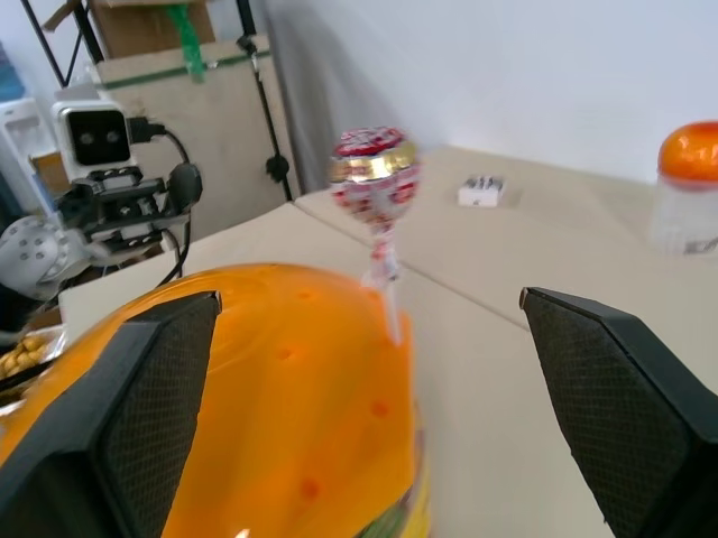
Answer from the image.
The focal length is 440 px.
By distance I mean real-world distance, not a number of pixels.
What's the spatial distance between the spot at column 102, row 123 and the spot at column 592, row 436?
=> ~0.339 m
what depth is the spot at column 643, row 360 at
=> Approximately 0.065 m.
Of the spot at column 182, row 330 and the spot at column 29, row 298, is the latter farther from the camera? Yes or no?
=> yes
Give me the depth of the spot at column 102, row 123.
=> It's about 0.303 m away.
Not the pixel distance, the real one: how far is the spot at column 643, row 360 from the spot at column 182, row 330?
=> ~0.078 m
